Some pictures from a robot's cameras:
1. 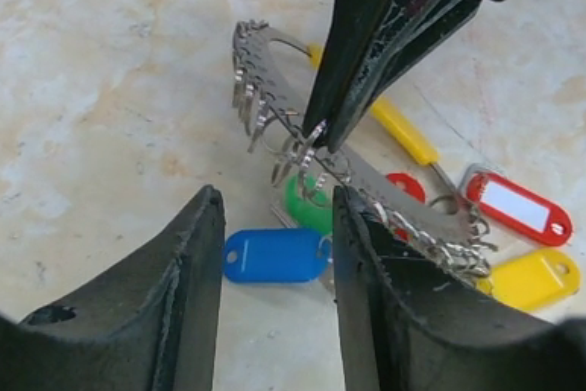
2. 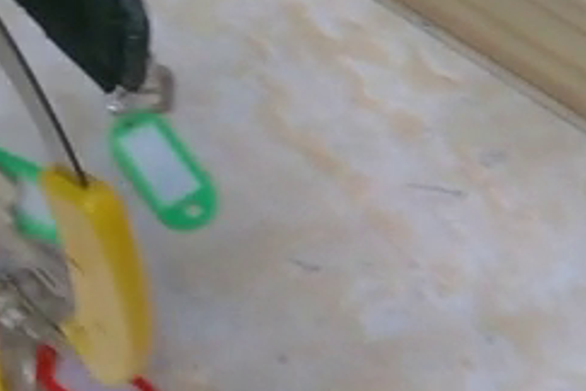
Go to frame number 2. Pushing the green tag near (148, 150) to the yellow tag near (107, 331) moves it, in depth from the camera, closer
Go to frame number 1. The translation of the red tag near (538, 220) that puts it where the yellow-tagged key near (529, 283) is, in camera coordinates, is 1.2 centimeters to the left, 2.4 centimeters down and 1.8 centimeters back.
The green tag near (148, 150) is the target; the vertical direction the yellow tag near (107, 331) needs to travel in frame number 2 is up.
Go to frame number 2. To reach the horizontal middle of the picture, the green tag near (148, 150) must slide right.
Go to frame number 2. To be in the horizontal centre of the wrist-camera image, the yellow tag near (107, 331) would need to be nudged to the right.
